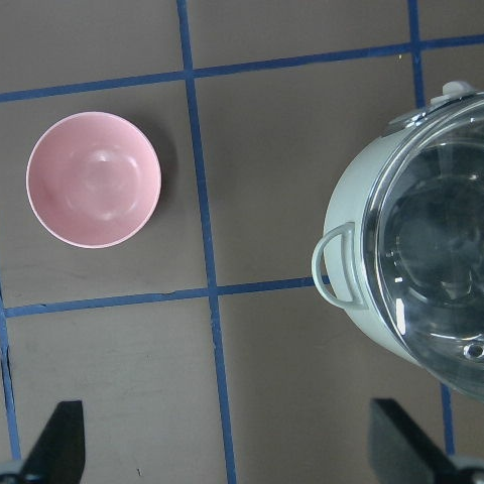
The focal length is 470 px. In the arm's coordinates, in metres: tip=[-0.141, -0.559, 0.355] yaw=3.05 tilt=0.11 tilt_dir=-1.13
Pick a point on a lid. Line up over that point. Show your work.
Lid: pixel (434, 244)
Where the gripper would land: (216, 291)
Offset right in the picture: about 0.210 m
Offset up in the picture: about 0.049 m
Picture right, in the arm's axes = (cos(yaw), sin(yaw)) = (cos(3.05), sin(3.05)) = (-0.996, 0.091)
Picture up, in the arm's axes = (-sin(yaw), cos(yaw)) = (-0.091, -0.996)
Move = offset right * picture right + offset up * picture up = 0.210 * (-0.996, 0.091) + 0.049 * (-0.091, -0.996) = (-0.214, -0.030) m
New position = tip + move = (-0.141, -0.559) + (-0.214, -0.030) = (-0.355, -0.589) m
Distance to move = sqrt((-0.214)^2 + (-0.030)^2) = 0.216 m
Lined up already (within 0.02 m)? 0.216 >= 0.02, so no
